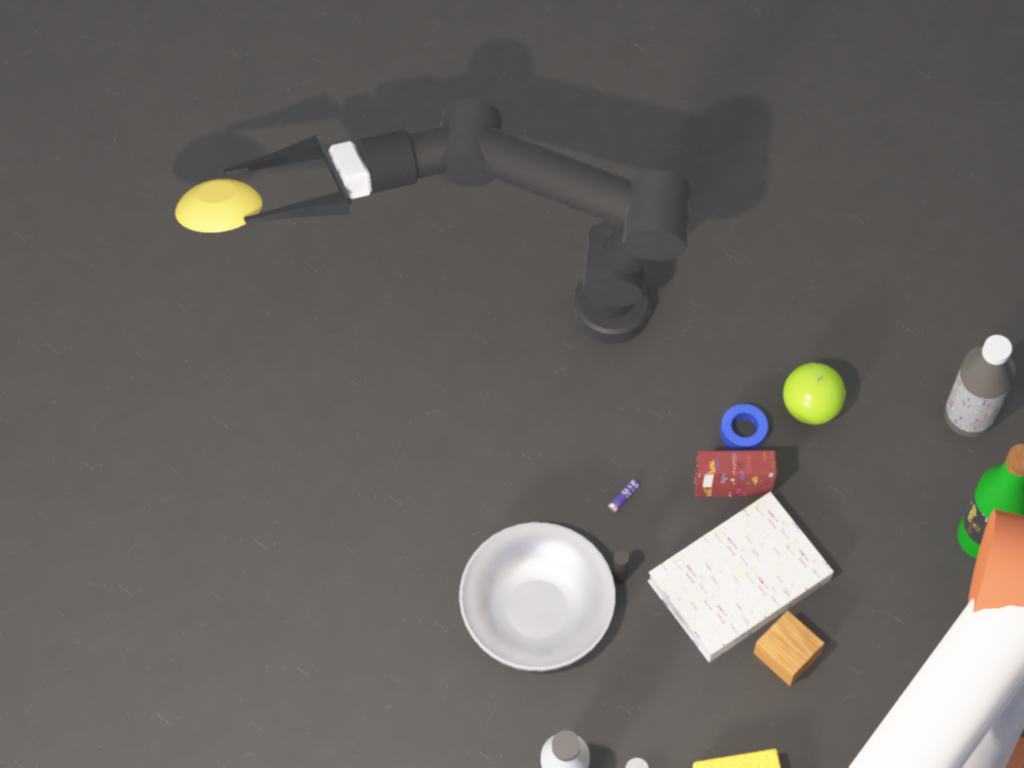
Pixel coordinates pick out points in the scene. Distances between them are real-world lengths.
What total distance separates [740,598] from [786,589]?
0.053 meters

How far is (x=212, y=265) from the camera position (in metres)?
2.786

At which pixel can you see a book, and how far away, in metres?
(740, 576), 2.581 metres

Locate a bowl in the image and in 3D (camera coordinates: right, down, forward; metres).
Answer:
(537, 596), at (0.029, 0.241, 2.599)

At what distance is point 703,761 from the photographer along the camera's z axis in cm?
248.6

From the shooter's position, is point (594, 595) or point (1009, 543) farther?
point (594, 595)

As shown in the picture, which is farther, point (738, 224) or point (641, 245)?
point (738, 224)

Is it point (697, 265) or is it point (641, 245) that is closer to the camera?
point (641, 245)

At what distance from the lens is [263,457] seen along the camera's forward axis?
2678mm

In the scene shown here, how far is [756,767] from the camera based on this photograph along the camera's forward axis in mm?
2482

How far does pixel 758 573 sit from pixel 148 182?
0.900 m

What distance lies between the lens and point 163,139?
286.1cm

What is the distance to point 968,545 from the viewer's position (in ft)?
8.541

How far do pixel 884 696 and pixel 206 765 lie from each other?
2.480ft

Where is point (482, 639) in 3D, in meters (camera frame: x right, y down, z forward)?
(-0.033, 0.285, 2.554)

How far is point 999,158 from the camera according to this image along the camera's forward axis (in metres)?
2.839

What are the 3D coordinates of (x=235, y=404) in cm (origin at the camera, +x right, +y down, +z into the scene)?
(-32.7, 2.4, 270.7)

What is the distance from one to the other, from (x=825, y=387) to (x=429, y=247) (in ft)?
1.694

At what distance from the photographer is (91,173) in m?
2.841
